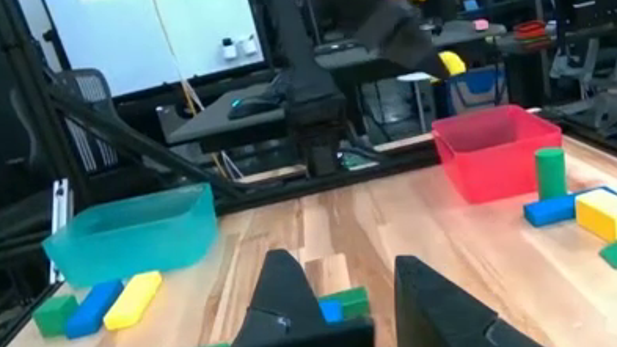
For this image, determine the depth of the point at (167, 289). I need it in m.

0.581 m.

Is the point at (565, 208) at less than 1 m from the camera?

Yes.

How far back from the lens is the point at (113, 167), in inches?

112.0 in.

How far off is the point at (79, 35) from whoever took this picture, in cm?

325.9 cm.

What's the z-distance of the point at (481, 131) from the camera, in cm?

72.9 cm.

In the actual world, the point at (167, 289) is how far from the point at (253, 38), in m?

2.867 m.

